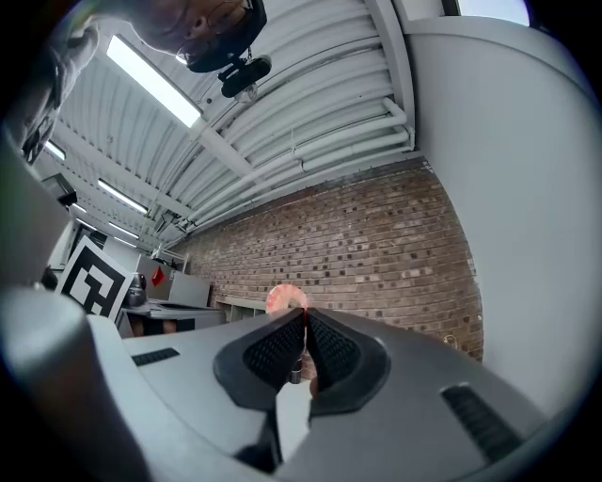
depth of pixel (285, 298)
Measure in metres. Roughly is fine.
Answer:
0.12
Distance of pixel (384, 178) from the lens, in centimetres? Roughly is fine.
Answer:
113
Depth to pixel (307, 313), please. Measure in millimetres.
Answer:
101
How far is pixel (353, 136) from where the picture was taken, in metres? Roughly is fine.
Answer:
0.93
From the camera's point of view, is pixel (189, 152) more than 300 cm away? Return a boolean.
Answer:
False
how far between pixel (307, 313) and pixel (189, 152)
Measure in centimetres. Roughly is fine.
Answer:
232
